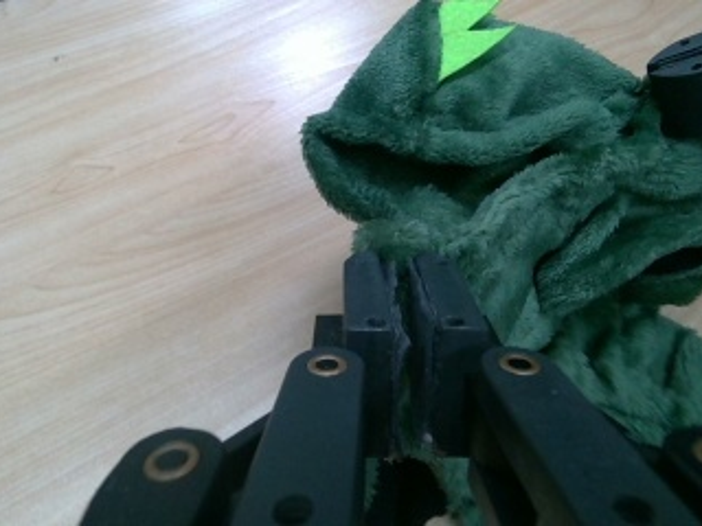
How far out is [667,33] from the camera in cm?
35.2

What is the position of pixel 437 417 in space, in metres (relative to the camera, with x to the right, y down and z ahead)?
(0.014, 0.026, 0.079)

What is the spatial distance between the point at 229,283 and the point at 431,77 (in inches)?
5.19

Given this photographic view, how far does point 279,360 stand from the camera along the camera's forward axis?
0.662ft

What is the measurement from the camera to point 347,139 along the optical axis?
4.86 inches

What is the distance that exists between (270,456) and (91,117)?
27.8 cm

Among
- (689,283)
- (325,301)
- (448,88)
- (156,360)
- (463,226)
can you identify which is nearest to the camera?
(463,226)

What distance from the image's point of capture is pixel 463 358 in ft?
0.251

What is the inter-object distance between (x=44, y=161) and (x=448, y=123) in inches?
8.81

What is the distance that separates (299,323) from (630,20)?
34.7 centimetres

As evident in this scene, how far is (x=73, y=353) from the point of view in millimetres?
198

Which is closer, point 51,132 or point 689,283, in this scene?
point 689,283

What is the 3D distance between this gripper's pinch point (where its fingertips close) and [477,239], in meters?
0.025

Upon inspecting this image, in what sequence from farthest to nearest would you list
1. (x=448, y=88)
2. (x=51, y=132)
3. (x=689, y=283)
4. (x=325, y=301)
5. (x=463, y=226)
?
(x=51, y=132), (x=325, y=301), (x=689, y=283), (x=448, y=88), (x=463, y=226)

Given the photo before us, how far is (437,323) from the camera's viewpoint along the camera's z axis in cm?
7.8

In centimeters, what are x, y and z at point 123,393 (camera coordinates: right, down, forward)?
(-9.1, 5.3, 19.0)

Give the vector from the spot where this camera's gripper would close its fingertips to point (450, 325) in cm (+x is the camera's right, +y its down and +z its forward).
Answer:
(0.8, 0.3, -3.6)

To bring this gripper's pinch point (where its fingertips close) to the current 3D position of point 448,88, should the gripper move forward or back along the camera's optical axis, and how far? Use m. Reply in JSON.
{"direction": "forward", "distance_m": 0.028}

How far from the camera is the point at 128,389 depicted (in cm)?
19.1

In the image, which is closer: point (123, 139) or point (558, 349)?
point (558, 349)

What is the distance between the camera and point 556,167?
132 mm

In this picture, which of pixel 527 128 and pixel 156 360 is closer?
pixel 527 128

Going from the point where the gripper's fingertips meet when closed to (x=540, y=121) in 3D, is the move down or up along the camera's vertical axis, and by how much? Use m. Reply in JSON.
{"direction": "up", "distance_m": 0.049}

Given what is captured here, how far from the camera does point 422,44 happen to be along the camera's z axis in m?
0.139

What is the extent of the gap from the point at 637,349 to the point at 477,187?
0.321 feet

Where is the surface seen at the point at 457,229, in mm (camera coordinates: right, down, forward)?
(26, -8, 119)

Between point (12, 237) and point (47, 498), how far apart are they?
124 millimetres
